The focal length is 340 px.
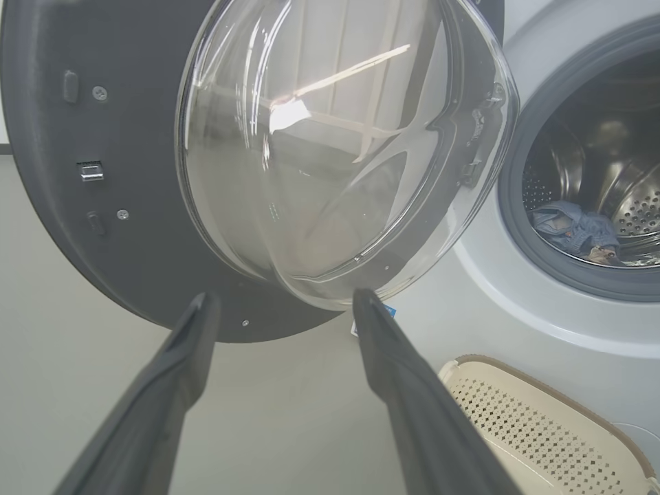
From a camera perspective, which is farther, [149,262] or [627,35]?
[627,35]

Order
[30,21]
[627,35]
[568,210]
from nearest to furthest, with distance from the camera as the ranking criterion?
[30,21] → [627,35] → [568,210]

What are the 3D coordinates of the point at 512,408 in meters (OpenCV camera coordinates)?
(0.299, 0.266, 0.584)

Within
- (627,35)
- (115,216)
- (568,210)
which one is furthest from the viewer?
(568,210)

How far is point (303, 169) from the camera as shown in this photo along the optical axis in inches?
8.98

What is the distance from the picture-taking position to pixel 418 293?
0.608 m

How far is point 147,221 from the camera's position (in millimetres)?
218

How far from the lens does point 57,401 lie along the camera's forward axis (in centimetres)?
50.1

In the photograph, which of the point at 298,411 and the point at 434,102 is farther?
the point at 298,411

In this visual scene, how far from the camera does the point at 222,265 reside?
0.872 feet

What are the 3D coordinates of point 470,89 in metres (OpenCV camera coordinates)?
(0.110, -0.124, 0.272)

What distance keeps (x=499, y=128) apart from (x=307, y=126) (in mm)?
186

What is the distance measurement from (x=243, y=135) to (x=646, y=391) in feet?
2.085

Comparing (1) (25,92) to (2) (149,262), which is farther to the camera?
(2) (149,262)

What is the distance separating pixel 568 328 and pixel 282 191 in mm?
513

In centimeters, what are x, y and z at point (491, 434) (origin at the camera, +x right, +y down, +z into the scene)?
(27.8, 32.4, 61.2)

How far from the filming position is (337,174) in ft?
0.807

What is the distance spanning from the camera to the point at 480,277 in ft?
1.802

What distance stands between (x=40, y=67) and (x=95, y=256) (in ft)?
0.387

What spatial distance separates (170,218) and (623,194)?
789mm

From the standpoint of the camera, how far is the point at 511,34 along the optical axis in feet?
1.330

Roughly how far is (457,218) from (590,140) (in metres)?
0.523

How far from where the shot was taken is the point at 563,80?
1.333 feet
